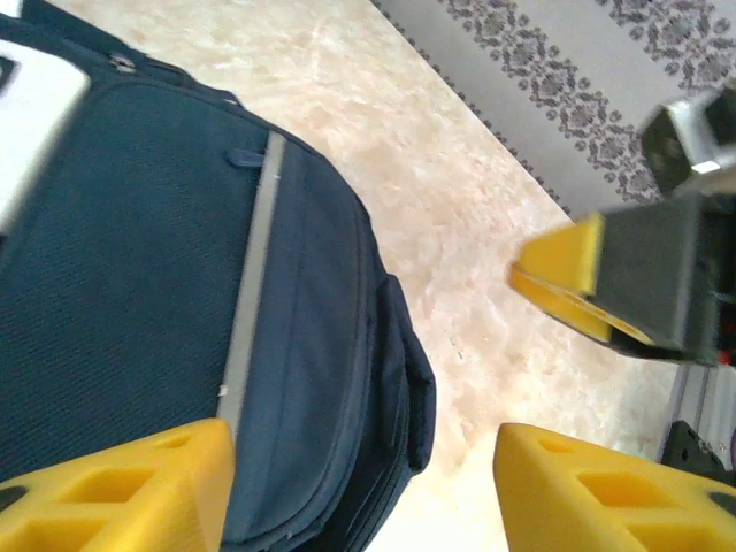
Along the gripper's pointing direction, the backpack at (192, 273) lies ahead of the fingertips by 13.5 centimetres.
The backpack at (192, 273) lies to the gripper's left.
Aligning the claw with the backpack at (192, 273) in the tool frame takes 8.6 centimetres to the left and 2.4 centimetres down.
